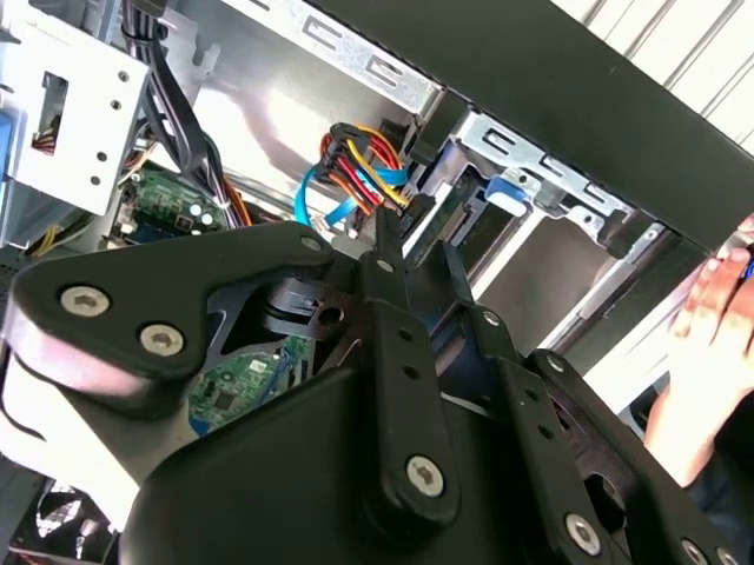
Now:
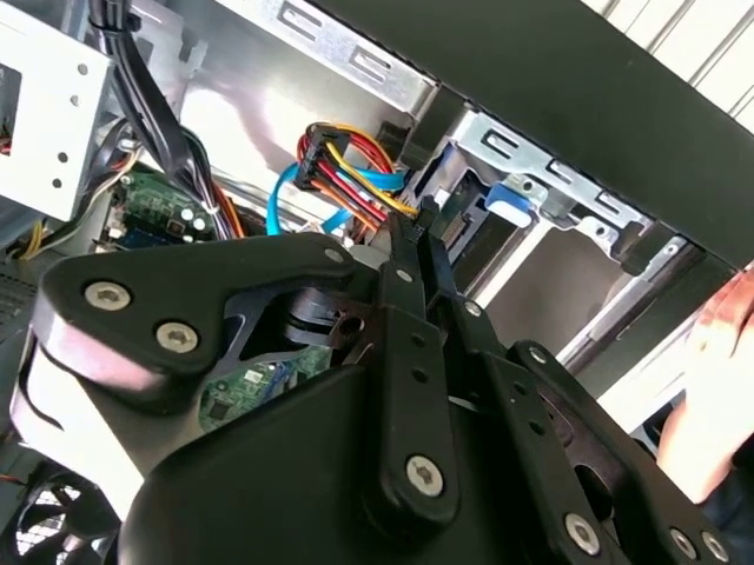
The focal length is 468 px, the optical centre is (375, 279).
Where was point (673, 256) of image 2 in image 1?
[653, 240]
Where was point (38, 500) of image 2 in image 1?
[53, 489]
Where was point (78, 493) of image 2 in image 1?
hidden
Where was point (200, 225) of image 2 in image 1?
[208, 220]
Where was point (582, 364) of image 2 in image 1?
[572, 341]
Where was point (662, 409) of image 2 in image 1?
[647, 391]
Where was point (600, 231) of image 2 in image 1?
[587, 219]
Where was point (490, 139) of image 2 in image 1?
[490, 137]
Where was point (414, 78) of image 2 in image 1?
[423, 83]
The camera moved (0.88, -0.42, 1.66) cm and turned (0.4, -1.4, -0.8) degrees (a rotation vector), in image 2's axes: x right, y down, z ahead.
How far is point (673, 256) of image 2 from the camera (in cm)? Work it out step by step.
Same point in image 1: (653, 240)
Lens distortion: small
With the camera's turn undone = (653, 240) rotated by (-0.4, 1.4, 0.8) degrees = (669, 247)
Shift in y = 247 − 256 = -9 px, too small to triangulate
Depth by eye ≈ 17.1 cm
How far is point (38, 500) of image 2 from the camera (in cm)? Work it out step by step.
Same point in image 1: (53, 489)
Lens distortion: small
With the camera's turn undone = (53, 489) rotated by (-0.4, 1.4, 0.8) degrees = (66, 485)
Shift in x = 66 − 38 = 28 px
Pixels from centre = 66 − 375 = -309 px
Depth = (focal length × move right − pixels from centre × move ahead) / shift = (468 × 0.88 − (-309) × 1.66) / 28 = (411.84 − (-512.94)) / 28 = 924.78 / 28 = 33.0 cm
